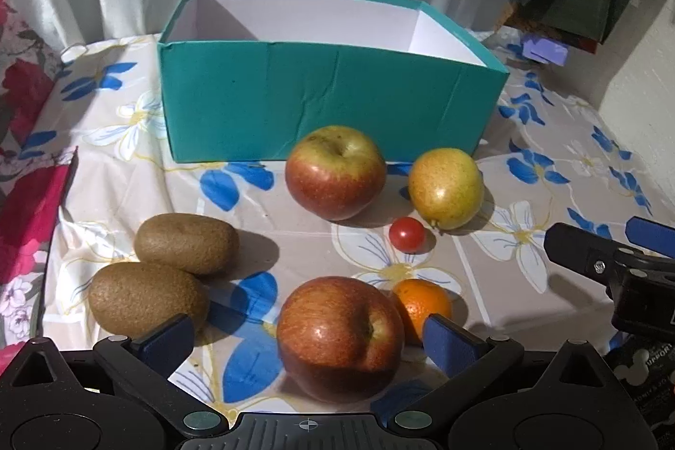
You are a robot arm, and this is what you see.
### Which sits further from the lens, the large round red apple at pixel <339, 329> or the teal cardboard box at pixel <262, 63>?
The teal cardboard box

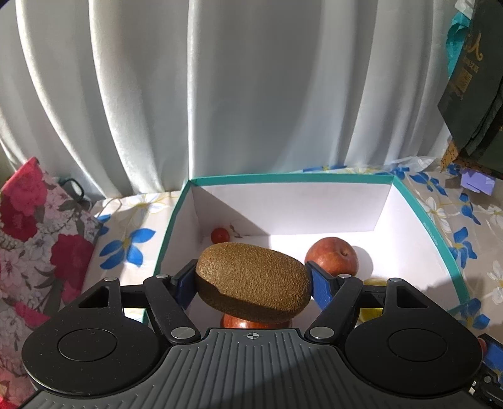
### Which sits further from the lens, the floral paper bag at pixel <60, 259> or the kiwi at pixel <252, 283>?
The floral paper bag

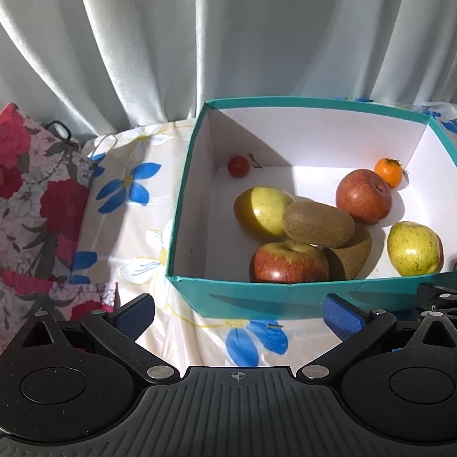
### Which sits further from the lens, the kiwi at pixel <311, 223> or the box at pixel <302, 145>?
The box

